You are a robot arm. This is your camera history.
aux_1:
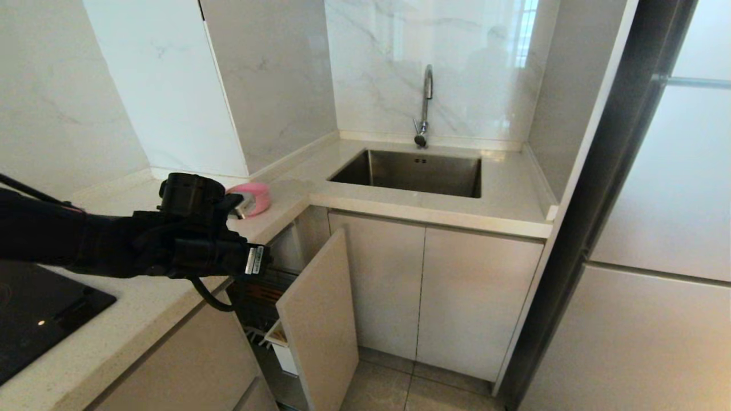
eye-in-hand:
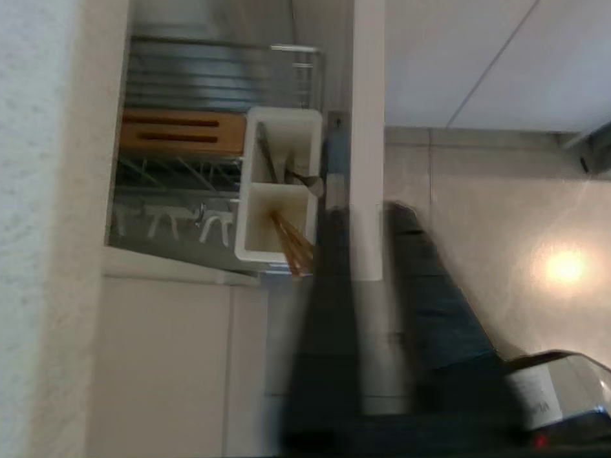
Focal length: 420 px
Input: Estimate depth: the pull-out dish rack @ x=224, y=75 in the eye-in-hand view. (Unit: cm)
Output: Approx. 58.7 cm
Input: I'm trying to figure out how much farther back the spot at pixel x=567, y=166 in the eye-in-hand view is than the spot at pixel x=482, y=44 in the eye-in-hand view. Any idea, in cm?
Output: Approx. 37.4 cm
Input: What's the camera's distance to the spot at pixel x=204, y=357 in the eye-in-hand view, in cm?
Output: Approx. 48.1 cm
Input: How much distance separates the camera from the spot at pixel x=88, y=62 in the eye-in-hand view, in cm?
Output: Approx. 20.0 cm
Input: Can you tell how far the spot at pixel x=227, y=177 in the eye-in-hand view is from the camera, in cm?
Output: Approx. 52.7 cm
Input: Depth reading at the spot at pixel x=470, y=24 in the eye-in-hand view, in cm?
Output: Approx. 56.1 cm
